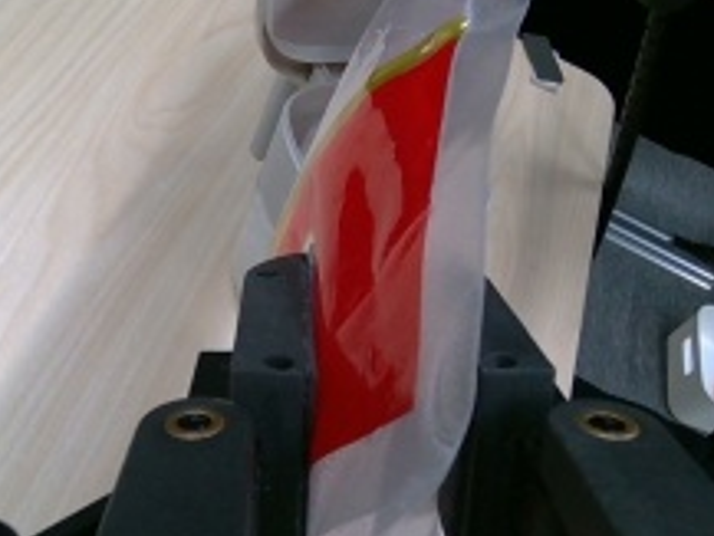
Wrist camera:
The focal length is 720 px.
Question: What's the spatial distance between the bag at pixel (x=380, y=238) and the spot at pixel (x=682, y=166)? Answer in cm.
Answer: 165.4 centimetres

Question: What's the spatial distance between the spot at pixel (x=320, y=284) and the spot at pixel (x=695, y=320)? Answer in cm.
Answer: 126.8 centimetres

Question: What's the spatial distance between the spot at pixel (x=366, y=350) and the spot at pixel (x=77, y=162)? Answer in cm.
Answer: 29.7 centimetres

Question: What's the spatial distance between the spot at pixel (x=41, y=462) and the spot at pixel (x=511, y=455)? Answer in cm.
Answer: 23.3 centimetres

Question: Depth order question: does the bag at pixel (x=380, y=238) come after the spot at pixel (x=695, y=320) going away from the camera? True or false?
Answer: false

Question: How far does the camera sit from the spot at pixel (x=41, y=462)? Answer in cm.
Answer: 26.4 centimetres

